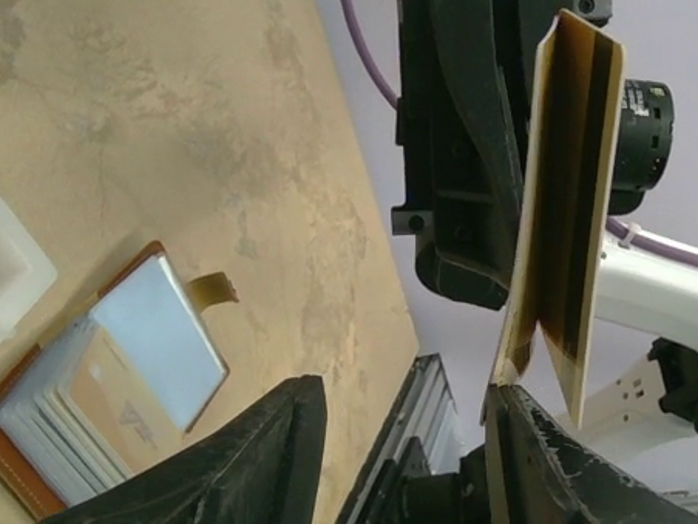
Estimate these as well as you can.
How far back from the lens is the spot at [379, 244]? About 850mm.
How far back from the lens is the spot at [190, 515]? About 77mm.
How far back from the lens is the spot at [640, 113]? About 304mm.
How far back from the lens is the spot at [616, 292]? About 376mm.
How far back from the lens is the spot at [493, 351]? About 938mm.
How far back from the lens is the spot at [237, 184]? About 548mm.
